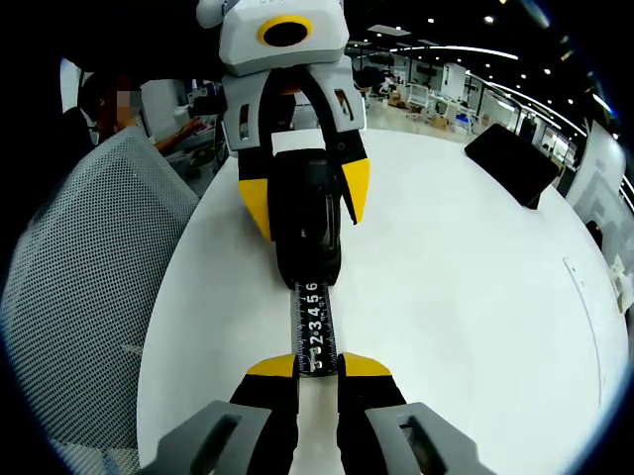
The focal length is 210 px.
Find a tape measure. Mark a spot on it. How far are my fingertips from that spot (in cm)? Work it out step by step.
Where the fingertips would meet: pixel (325, 346), depth ≈ 12.5 cm
Tape measure: pixel (313, 316), depth ≈ 13.3 cm
Forward = object depth − fingertip depth = 13.3 − 12.5 = 0.8 cm
Right of the fingertips ≈ -0.7 cm
Down from the fingertips ≈ -1.9 cm
Total distance = √(forward² + right² + down²) = √(0.8² + (-0.7)² + (-1.9)²) = 2.2 cm
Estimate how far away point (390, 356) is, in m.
0.125
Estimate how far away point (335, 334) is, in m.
0.138
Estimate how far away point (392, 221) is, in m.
0.215
